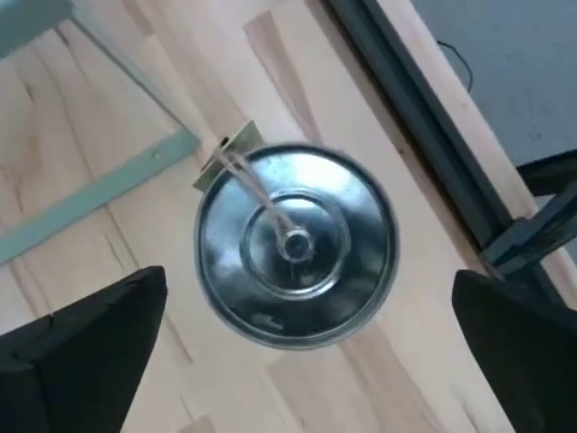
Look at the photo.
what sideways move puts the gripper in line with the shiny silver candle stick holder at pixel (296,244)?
0.3 cm to the left
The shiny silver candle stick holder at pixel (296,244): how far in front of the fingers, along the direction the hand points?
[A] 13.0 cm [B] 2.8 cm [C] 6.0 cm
[B]
